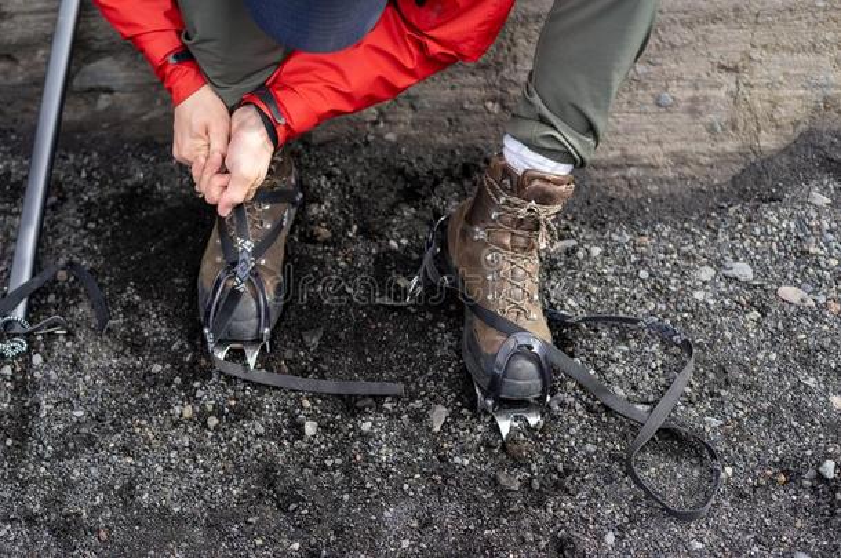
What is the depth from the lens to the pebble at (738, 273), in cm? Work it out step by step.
Edges: (722, 268), (753, 278)
Physical size across the line of sight ≈ 9.0 cm
Size in the image = sqrt((753 - 722)^2 + (278 - 268)^2) = 33 px
Focal length ≈ 900 px
Depth = focal length * physical size / size in the image = 900 * 9.0 / 33 = 245.5 cm
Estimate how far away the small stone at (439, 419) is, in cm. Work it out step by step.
Edges: (445, 406), (431, 431)
Physical size across the line of sight ≈ 6.8 cm
Size in the image = sqrt((445 - 431)^2 + (431 - 406)^2) = 29 px
Depth = focal length * physical size / size in the image = 900 * 6.8 / 29 = 211.0 cm
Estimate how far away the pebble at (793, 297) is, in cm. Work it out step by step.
Edges: (776, 290), (814, 304)
Physical size across the line of sight ≈ 11.1 cm
Size in the image = sqrt((814 - 776)^2 + (304 - 290)^2) = 40 px
Depth = focal length * physical size / size in the image = 900 * 11.1 / 40 = 249.8 cm
